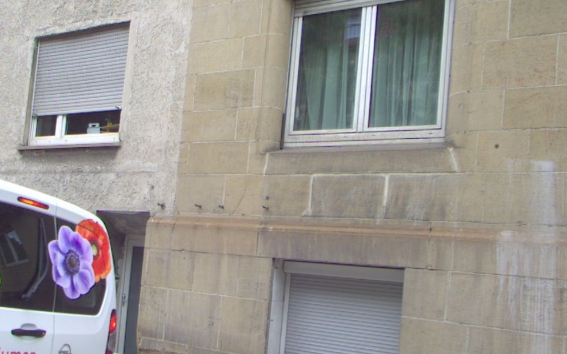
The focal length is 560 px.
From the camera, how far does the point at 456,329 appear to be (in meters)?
5.46

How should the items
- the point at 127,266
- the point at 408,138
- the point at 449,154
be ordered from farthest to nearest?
the point at 408,138 > the point at 449,154 > the point at 127,266

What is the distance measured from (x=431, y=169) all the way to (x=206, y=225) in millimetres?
2570

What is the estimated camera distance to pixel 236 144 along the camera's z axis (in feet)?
22.3

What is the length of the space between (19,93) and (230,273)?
463 centimetres

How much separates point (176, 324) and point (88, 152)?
2.74 m

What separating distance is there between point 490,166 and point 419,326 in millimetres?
1610

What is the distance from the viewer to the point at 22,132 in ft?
27.2

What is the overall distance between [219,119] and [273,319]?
7.94 ft

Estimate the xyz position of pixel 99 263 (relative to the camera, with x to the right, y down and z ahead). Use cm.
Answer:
(-107, 48, 314)

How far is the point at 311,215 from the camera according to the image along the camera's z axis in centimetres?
628

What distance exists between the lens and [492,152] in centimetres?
573

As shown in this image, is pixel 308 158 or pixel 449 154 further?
pixel 308 158

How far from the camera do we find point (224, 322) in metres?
6.33

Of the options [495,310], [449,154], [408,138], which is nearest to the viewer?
[495,310]

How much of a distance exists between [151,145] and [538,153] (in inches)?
172

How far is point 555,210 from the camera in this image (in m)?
5.47

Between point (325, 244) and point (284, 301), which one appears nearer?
point (325, 244)

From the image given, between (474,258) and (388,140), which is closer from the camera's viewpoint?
(474,258)

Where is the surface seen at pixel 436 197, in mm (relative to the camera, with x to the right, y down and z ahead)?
(1471, 204, 5843)

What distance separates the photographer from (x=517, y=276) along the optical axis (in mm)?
5379

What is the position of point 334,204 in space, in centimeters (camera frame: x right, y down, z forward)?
(53, 30, 620)

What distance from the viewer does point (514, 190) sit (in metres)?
5.61
